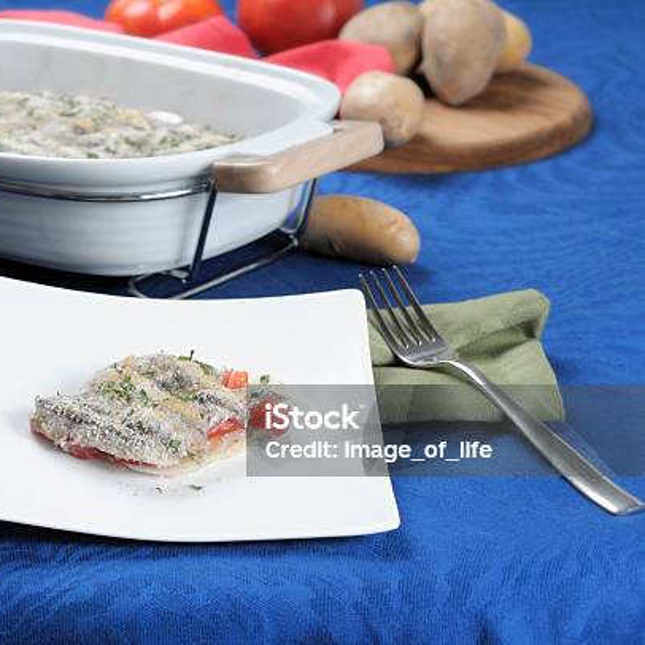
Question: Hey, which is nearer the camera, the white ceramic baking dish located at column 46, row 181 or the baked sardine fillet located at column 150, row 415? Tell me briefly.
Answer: Closer: the baked sardine fillet

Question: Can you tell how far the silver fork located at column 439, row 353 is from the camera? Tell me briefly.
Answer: I'd estimate 98.1 centimetres.

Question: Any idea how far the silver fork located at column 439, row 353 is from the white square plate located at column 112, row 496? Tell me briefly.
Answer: Just about 20.2 centimetres.

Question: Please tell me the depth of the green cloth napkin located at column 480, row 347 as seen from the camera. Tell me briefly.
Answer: 100.8 centimetres from the camera.

